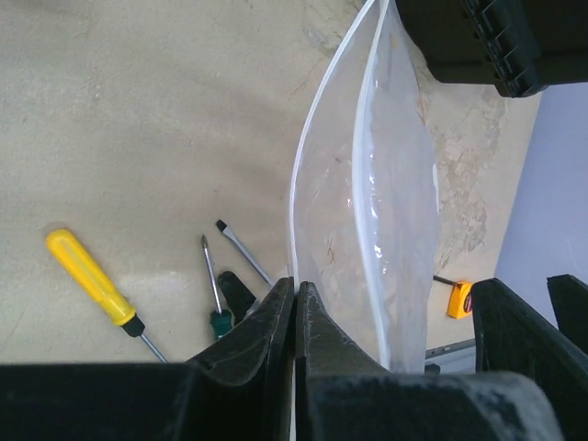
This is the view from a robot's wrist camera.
Query: Give me the range from the camera to the point at (450, 52).
Result: The point at (450, 52) sits about 41.4cm away.
Query: What distance separates the point at (505, 33) from the point at (97, 184)?
Result: Close to 35.5cm.
Query: What's farther from the viewpoint: the point at (448, 218) or the point at (217, 126)?
Result: The farther one is the point at (448, 218).
